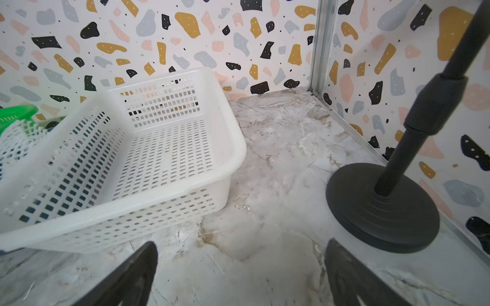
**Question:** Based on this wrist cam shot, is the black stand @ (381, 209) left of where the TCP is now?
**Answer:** Nope

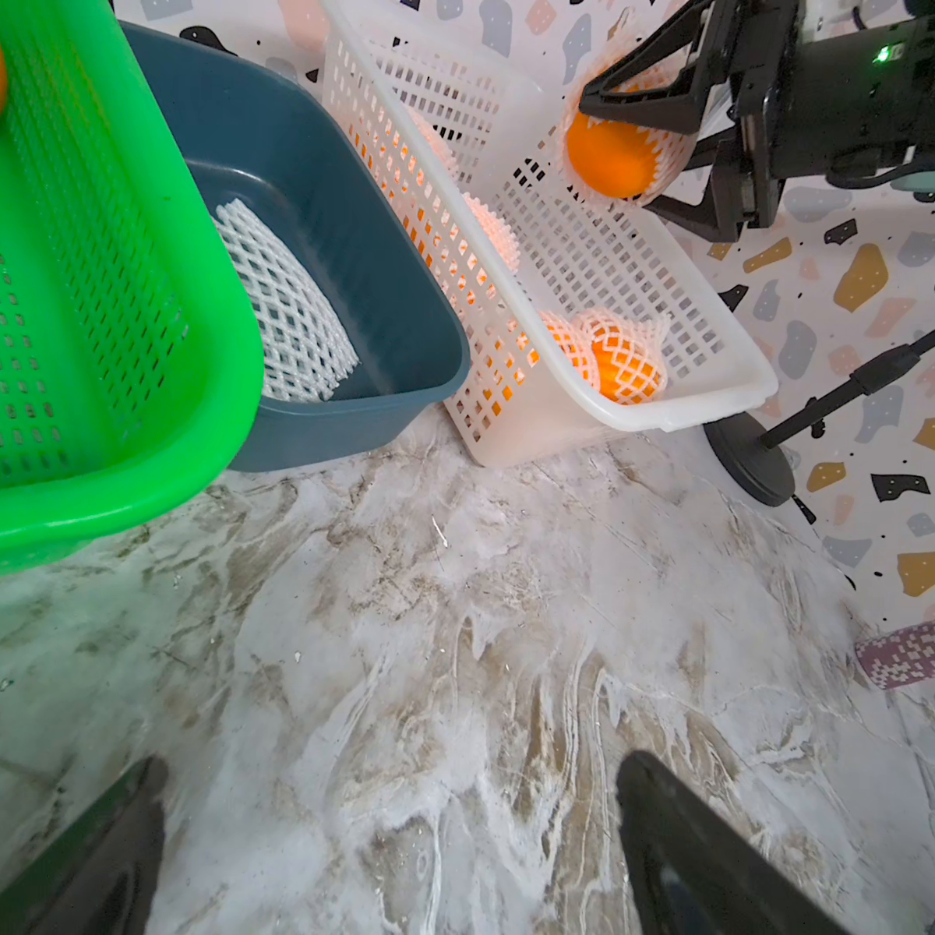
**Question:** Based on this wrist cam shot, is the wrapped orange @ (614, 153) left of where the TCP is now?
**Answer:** Nope

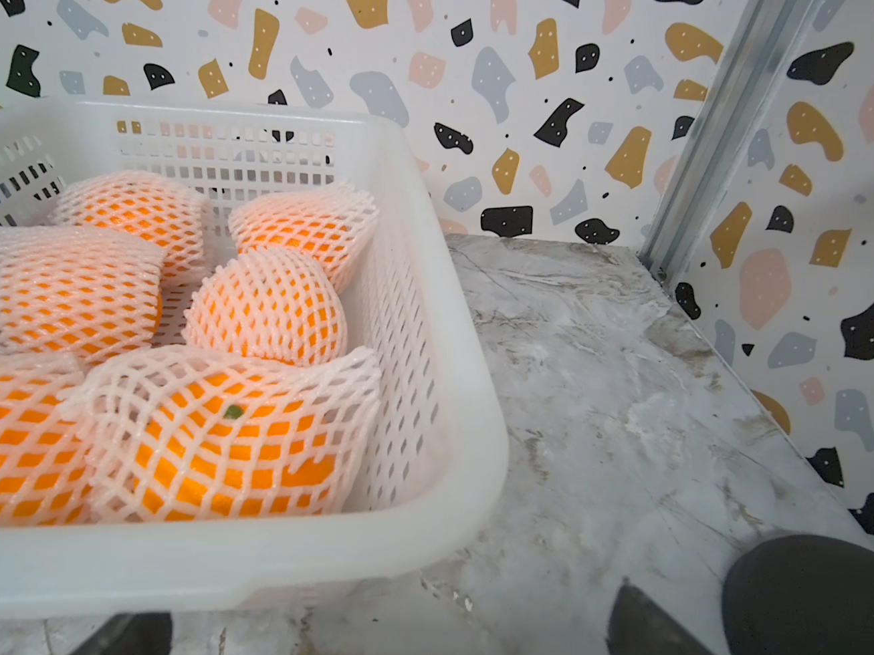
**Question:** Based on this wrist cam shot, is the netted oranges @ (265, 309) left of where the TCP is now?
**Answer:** Yep

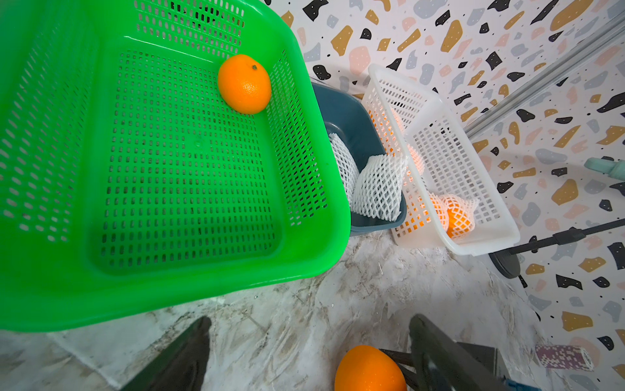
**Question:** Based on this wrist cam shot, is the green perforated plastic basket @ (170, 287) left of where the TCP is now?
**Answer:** Yep

